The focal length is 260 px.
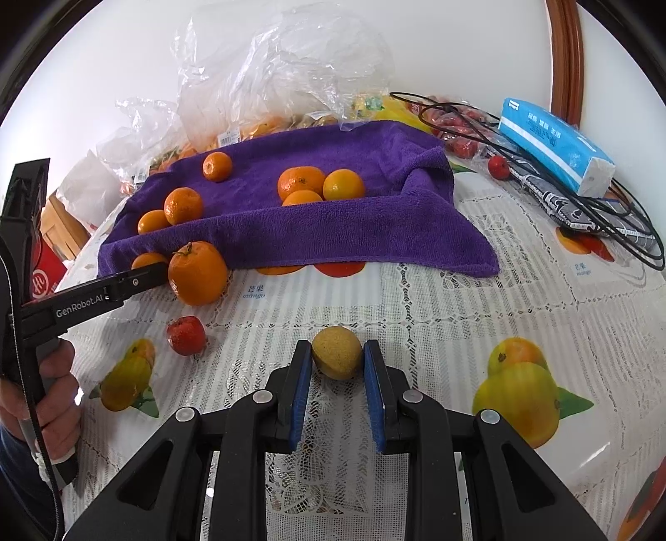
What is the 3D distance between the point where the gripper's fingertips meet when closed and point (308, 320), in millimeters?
28

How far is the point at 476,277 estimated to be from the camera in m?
0.145

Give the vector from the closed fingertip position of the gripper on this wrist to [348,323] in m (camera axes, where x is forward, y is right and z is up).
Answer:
(0.010, 0.005, 0.015)

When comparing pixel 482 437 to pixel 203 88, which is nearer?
pixel 482 437

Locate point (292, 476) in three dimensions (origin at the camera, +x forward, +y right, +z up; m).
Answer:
(0.086, -0.020, -0.084)

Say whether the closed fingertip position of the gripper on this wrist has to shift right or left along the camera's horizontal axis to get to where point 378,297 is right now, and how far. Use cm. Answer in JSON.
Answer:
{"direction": "right", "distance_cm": 2.3}

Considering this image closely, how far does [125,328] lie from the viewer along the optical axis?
15.8 centimetres

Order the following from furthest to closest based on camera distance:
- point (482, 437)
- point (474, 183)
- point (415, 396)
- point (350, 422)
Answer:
point (474, 183), point (350, 422), point (415, 396), point (482, 437)

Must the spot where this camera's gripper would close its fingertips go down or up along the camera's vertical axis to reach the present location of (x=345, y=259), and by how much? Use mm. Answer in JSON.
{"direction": "up", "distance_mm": 51}

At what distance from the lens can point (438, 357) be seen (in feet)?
0.385

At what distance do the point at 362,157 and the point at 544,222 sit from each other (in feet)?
0.669

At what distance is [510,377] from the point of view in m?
0.101

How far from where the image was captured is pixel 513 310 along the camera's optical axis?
0.411 feet

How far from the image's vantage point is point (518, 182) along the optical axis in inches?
8.55

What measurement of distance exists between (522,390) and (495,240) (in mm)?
112

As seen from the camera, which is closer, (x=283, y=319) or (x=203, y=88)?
(x=283, y=319)

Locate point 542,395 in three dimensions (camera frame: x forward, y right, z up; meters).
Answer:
(0.089, 0.104, -0.057)

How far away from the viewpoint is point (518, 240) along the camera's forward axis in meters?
0.159

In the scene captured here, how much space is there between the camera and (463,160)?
9.84 inches

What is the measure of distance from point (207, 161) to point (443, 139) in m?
0.299

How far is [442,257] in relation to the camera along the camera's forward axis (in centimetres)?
15.1

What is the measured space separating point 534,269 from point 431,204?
90 millimetres

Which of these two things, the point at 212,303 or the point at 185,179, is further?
the point at 185,179

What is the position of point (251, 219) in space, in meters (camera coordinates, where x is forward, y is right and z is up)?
(0.159, -0.057, 0.042)

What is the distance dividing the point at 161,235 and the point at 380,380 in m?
0.196

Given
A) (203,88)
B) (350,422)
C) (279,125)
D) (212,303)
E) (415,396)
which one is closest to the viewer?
(415,396)

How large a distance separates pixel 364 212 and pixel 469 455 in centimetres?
13.3
